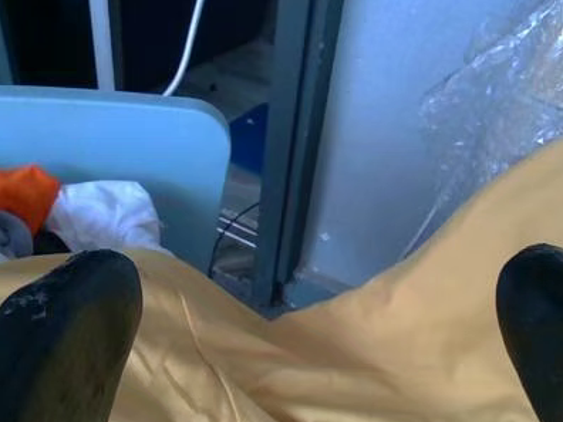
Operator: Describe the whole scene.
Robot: A large yellow-orange cloth fills the lower part of the view, with a dark gripper finger on either side. Behind it are a light blue chair back with orange and white fabric in front of it, a dark upright post, and a pale panel with clear plastic wrap on the right. Cables and a dim, cluttered area can be seen in the background.
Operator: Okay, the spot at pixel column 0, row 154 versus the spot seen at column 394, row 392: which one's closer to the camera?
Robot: The spot seen at column 394, row 392.
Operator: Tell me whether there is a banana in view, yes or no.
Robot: No, there isn't.
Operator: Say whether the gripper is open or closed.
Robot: The gripper is open, with its two dark fingers wide apart.
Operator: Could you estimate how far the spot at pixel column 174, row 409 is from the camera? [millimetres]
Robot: 270 mm.
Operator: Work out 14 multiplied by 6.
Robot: 14 multiplied by 6 is 84.
